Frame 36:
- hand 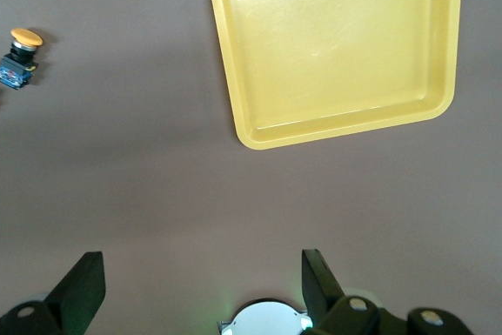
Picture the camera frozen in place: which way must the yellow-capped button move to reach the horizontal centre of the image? right
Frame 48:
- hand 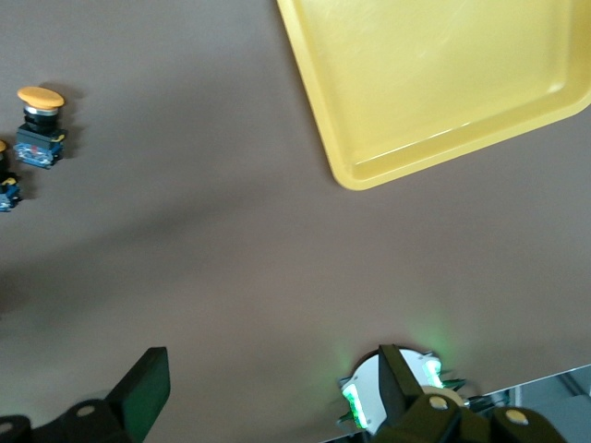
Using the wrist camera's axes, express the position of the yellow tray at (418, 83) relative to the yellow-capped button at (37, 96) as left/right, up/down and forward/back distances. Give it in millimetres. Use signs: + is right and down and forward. [+404, -37, +59]
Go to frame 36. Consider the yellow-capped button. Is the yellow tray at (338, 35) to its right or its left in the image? right
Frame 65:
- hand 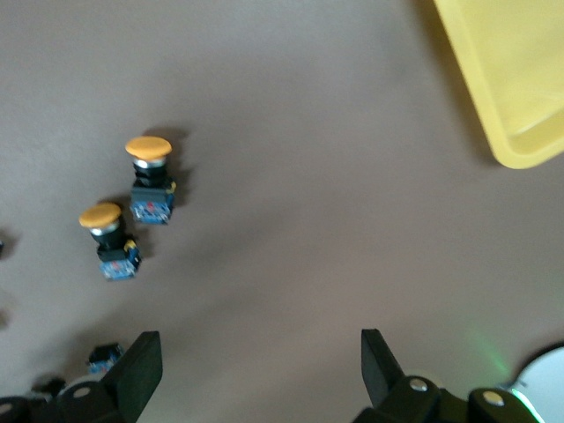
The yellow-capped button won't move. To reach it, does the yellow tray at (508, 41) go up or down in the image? down
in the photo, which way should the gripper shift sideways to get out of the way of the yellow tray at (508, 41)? left
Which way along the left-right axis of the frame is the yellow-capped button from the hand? left
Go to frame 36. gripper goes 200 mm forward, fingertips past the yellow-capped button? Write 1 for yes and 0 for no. 0
